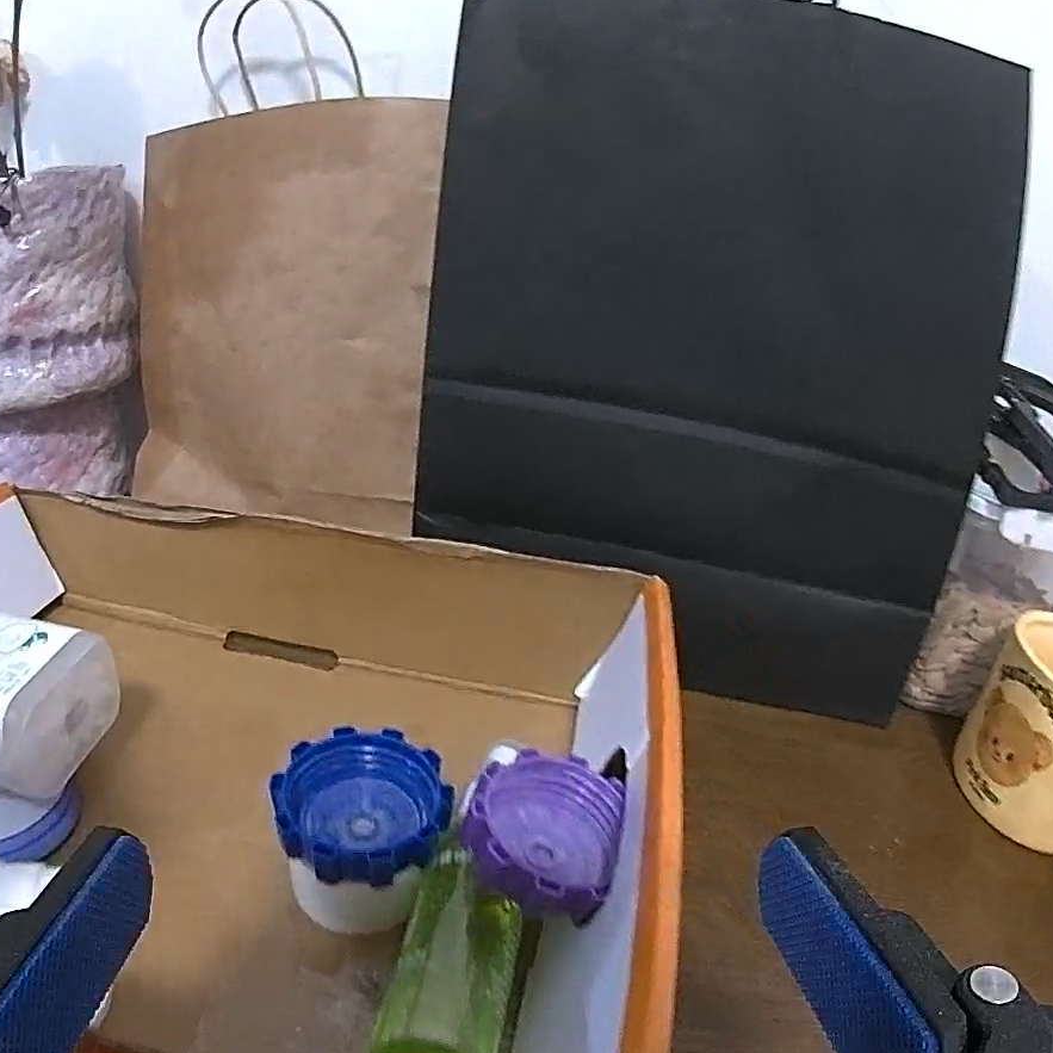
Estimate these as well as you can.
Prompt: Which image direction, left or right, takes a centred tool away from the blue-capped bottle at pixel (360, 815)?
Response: Right

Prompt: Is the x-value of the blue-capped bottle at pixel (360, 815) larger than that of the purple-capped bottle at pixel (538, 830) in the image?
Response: No

